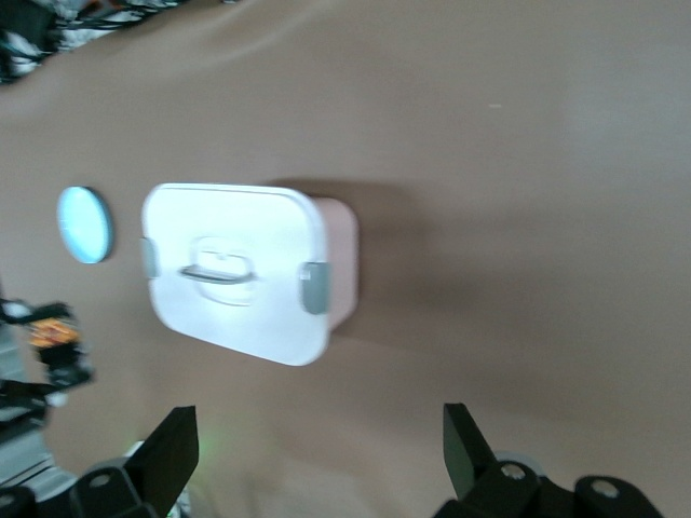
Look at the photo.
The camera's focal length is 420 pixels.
(1) the depth at the box near (239, 270)? Answer in a sentence.
Solution: It's roughly 0.574 m from the lens.
(2) how far away is the blue plate near (85, 226) from the spot at pixel (257, 391)
Tell me briefly.
Solution: Looks like 0.602 m.
(3) Which of these is closer to the viewer: the blue plate near (85, 226) or the spot at pixel (441, 17)? Answer in a sentence.
Solution: The closer one is the spot at pixel (441, 17).
(4) Compute the depth of the spot at pixel (293, 403) in camera coordinates. Tell me briefly.
Solution: Around 0.792 m.
(5) Between the spot at pixel (293, 403) and the spot at pixel (370, 496), how far is it? Tell me briefly.
Solution: Roughly 0.217 m in a straight line.
